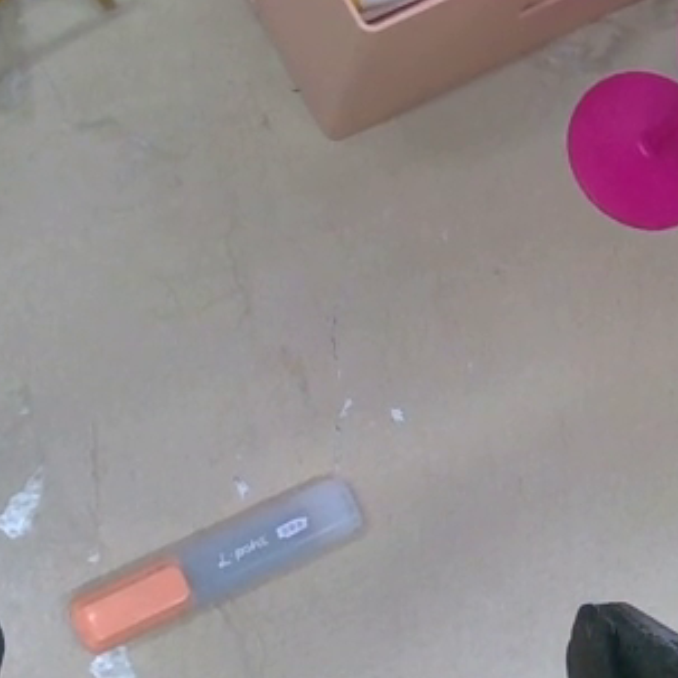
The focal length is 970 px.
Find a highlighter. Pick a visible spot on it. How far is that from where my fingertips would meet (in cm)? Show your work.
Where the fingertips would meet: pixel (303, 622), depth ≈ 14.8 cm
Highlighter: pixel (258, 544), depth ≈ 37.5 cm
Ahead = object depth − fingertip depth = 37.5 − 14.8 = 22.7 cm
Right of the fingertips ≈ -2.9 cm
Down from the fingertips ≈ 0.8 cm
Distance = √(ahead² + right² + down²) = √(22.7² + (-2.9)² + 0.8²) = 22.9 cm
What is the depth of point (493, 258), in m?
0.420
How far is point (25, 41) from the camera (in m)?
0.398
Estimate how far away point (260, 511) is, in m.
0.382
